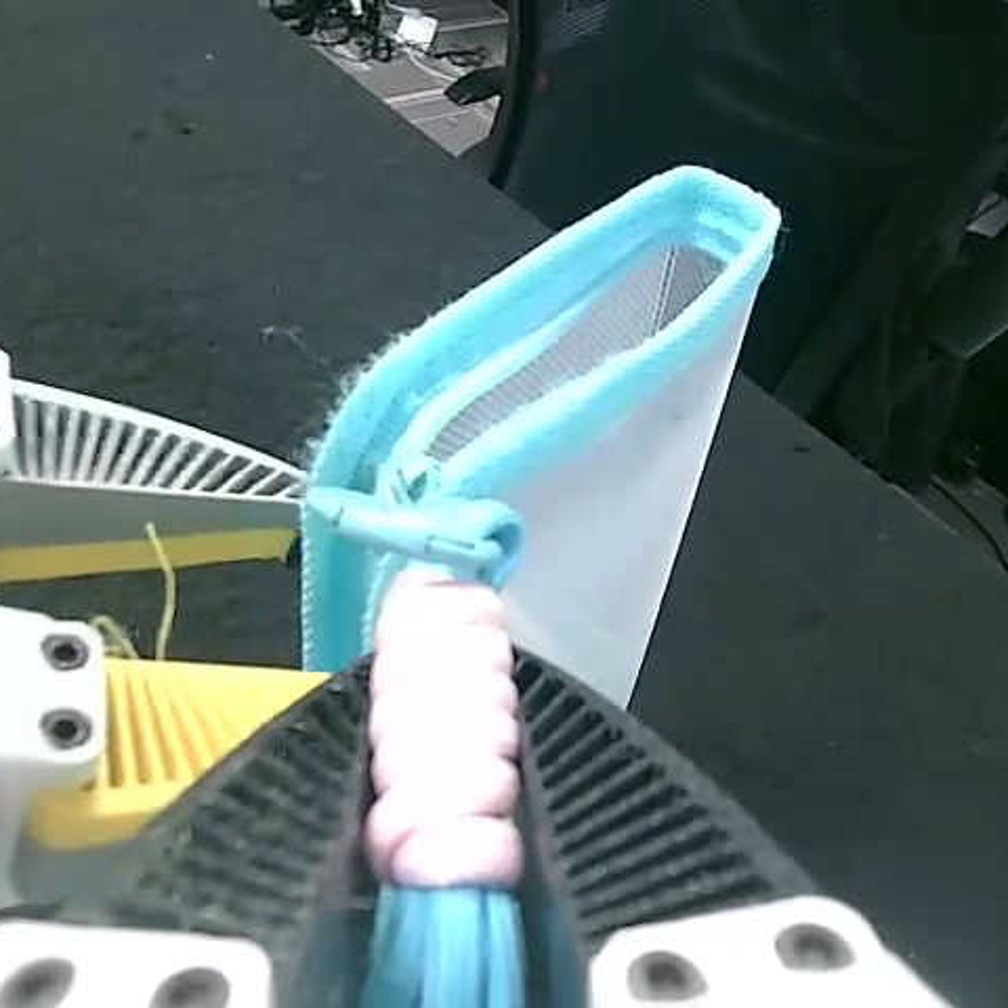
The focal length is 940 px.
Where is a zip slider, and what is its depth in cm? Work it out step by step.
Pixel: (471, 536)
Opposite edges: (309, 489), (516, 550)
Size in pixels = sqrt((516 - 309)^2 + (550 - 489)^2) = 216 px
Real size ≈ 3.2 cm
Depth = focal length * real size / size in pixels = 940 * 3.2 / 216 = 13.9 cm
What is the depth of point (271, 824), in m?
0.10
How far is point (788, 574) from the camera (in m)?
0.40
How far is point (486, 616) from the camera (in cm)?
12.9
